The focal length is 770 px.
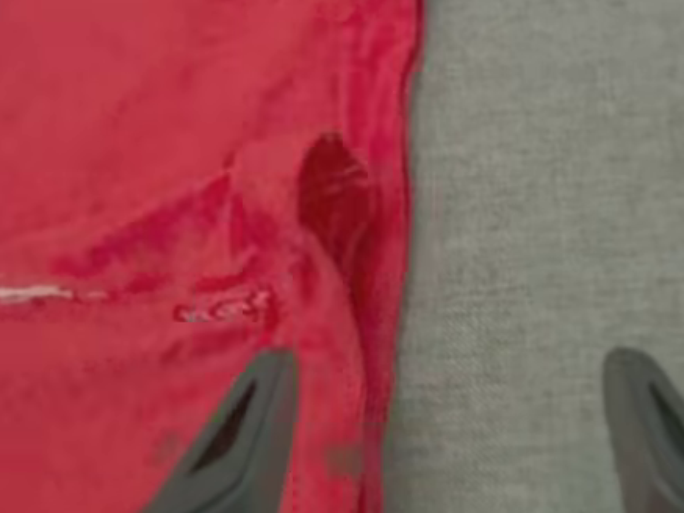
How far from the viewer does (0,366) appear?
0.553 feet

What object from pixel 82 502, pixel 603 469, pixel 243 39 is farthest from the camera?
pixel 243 39

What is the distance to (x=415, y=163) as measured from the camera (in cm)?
16.4

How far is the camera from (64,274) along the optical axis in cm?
17.0

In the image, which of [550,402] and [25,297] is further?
[25,297]

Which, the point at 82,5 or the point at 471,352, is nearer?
the point at 471,352

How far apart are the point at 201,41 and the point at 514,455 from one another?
4.88 inches

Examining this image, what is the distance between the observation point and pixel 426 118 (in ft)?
0.554

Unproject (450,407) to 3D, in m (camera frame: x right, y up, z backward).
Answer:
(0.020, -0.028, -0.141)

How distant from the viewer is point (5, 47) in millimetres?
215

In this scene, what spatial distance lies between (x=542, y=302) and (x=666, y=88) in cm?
5.4

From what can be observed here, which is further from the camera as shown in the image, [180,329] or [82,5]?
[82,5]

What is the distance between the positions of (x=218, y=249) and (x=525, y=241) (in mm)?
62

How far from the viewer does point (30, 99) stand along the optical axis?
7.98 inches

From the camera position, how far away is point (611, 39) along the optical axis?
165mm

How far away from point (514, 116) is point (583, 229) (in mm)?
30

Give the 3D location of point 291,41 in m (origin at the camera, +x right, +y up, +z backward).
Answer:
(-0.011, 0.049, -0.186)

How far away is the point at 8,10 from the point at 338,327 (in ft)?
0.463

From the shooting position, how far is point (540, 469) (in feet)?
0.434

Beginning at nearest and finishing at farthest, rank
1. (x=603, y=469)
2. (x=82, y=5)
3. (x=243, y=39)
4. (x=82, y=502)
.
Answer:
(x=603, y=469) < (x=82, y=502) < (x=243, y=39) < (x=82, y=5)

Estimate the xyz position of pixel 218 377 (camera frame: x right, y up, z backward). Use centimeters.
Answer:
(-2.4, -2.4, -15.2)

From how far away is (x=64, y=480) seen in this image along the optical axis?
0.157 m

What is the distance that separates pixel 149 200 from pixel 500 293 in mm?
78
